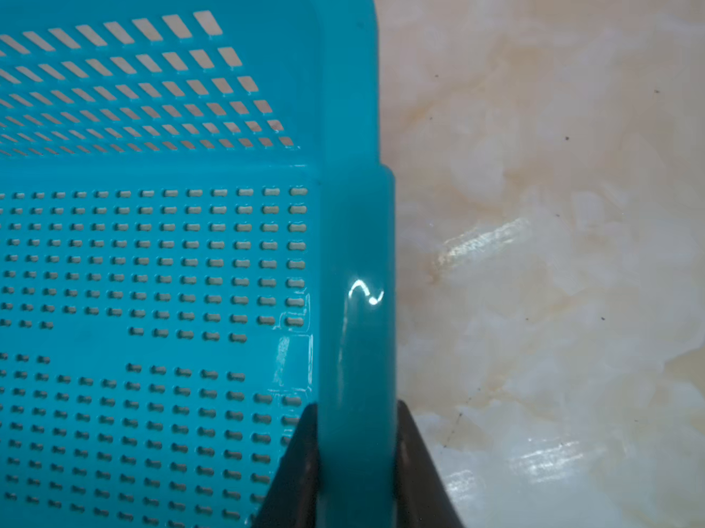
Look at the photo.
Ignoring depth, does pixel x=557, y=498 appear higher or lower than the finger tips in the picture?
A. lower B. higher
A
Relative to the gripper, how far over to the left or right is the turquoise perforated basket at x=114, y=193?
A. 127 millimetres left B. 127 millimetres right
A
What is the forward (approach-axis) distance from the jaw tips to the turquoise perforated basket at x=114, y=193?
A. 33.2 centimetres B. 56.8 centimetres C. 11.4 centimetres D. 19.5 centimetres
C
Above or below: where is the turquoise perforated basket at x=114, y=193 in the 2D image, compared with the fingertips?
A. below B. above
B
